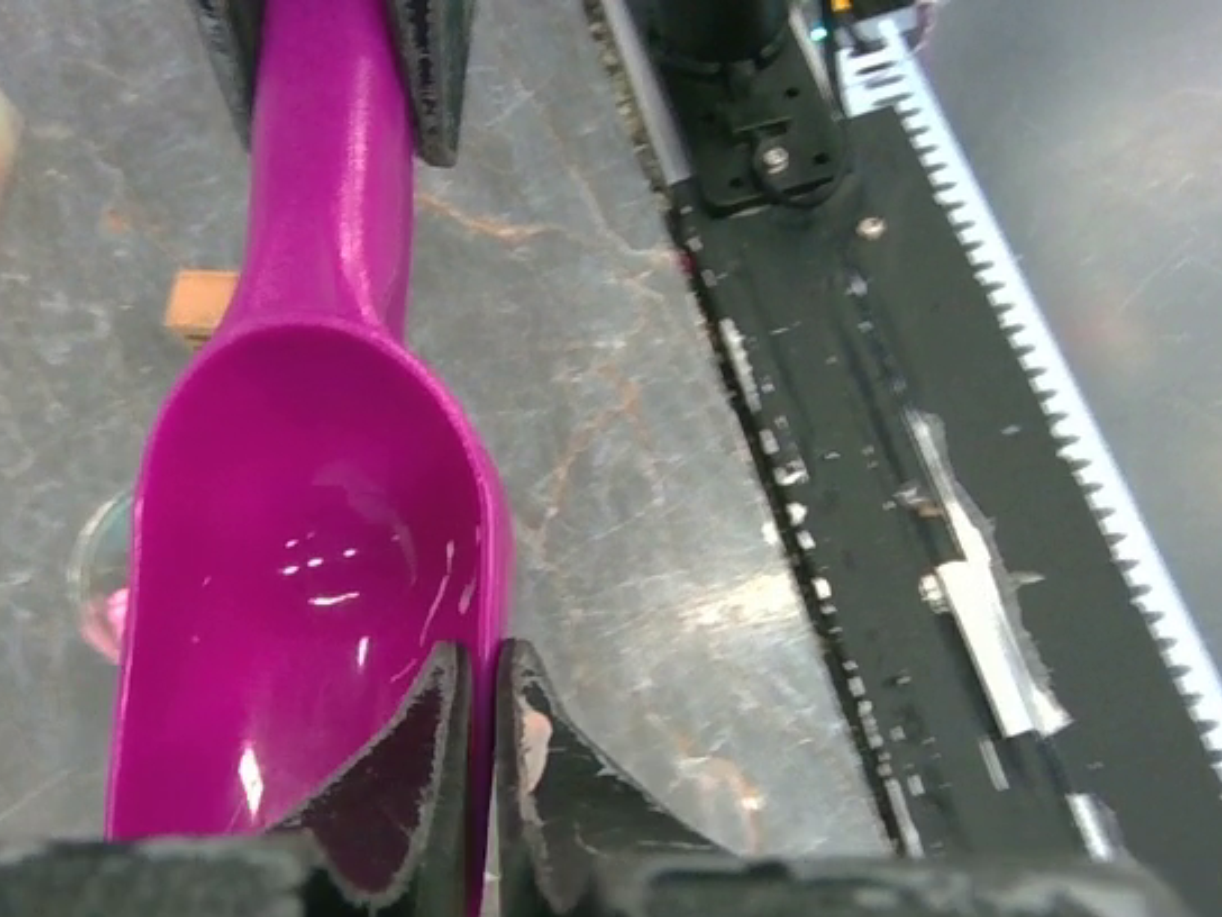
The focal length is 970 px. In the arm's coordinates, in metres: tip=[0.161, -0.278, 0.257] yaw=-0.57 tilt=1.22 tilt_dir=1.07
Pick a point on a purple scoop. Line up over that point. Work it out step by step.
Purple scoop: at (317, 518)
Where the gripper would land: (613, 793)
Error right in the picture: about -0.031 m
Error up in the picture: about 0.029 m
Picture right, in the arm's axes = (cos(yaw), sin(yaw)) = (cos(-0.57), sin(-0.57)) = (0.842, -0.540)
Picture up, in the arm's axes = (-sin(yaw), cos(yaw)) = (0.540, 0.842)
Move = error right * picture right + error up * picture up = -0.031 * (0.842, -0.540) + 0.029 * (0.540, 0.842) = (-0.010, 0.041) m
New position = tip + move = (0.161, -0.278) + (-0.010, 0.041) = (0.151, -0.237) m
Distance to move = sqrt((-0.010)^2 + 0.041^2) = 0.042 m
Lined up before moving (within 0.02 m)? 0.042 >= 0.02, so no
